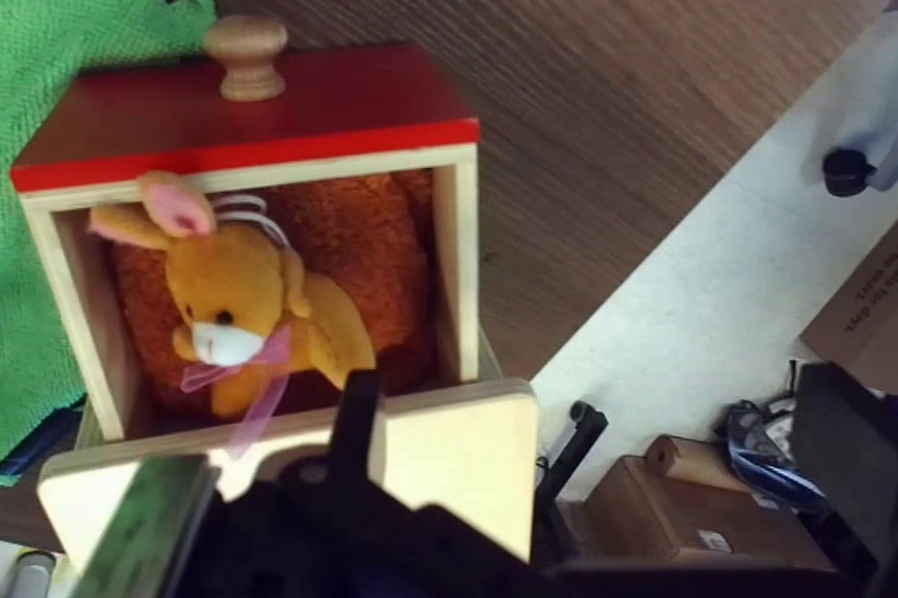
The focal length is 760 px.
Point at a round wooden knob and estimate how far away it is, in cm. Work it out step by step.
Pixel: (242, 39)
Opposite edges: (245, 15), (245, 101)
Apparent span = 101 − 15 = 86 px
Real span ≈ 2.3 cm
Distance = focal length × real span / apparent span = 760 × 2.3 / 86 = 20.3 cm
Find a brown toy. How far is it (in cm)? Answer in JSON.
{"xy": [242, 287], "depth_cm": 20.3}
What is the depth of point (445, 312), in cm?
24.4
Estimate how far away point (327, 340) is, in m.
0.227
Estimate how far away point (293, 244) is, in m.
0.223
